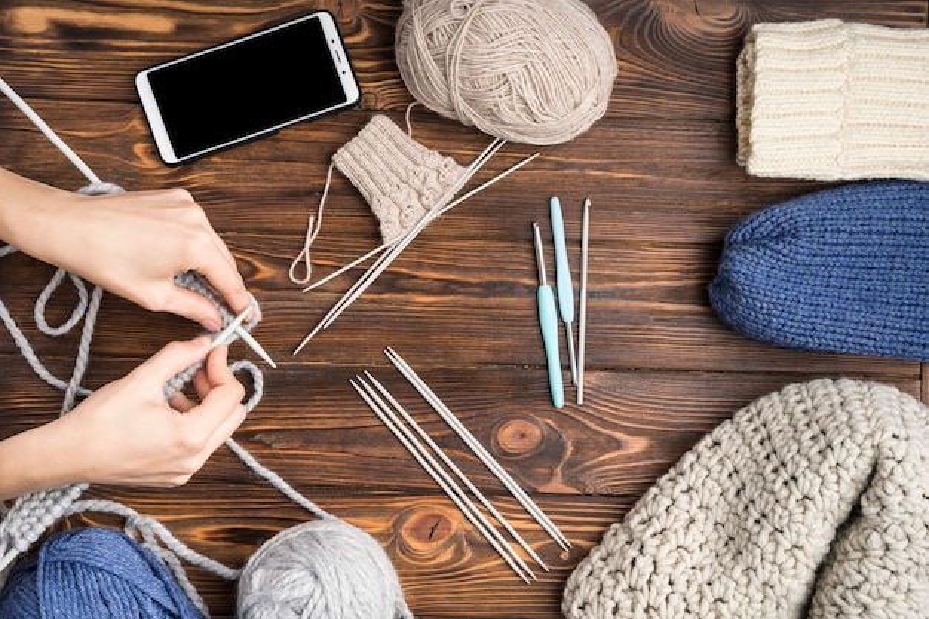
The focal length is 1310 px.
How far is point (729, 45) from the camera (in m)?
0.975
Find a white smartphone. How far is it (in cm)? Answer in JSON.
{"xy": [248, 88], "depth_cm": 96.0}
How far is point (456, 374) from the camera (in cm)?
96.2
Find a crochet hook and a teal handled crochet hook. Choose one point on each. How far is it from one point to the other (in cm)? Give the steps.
Crochet hook: at (583, 297), depth ≈ 95.9 cm
Teal handled crochet hook: at (563, 281), depth ≈ 95.7 cm
Difference across the image ≈ 1.9 cm
Depth difference = 95.9 - 95.7 = 0.2 cm
Total distance = sqrt(difference across the image^2 + depth difference^2) = sqrt(1.9^2 + 0.2^2) = 1.9 cm
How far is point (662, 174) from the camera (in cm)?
97.0
